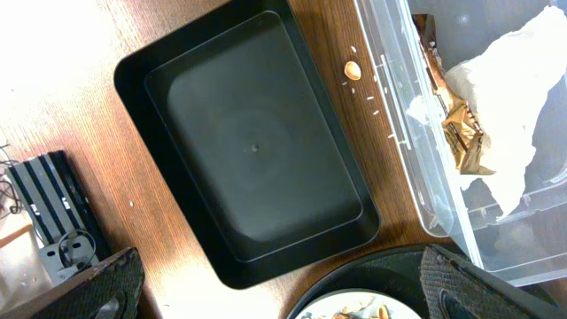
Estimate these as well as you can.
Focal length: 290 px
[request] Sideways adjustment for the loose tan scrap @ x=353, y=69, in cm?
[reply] 7.3 centimeters right
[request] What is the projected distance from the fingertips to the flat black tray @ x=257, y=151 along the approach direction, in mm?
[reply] about 226 millimeters
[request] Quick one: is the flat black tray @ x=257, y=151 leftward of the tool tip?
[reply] yes
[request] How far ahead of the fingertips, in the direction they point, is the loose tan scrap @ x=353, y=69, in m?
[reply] about 0.243 meters
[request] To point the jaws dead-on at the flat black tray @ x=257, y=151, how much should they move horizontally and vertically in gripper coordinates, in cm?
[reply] 3.0 centimeters left; 6.2 centimeters down
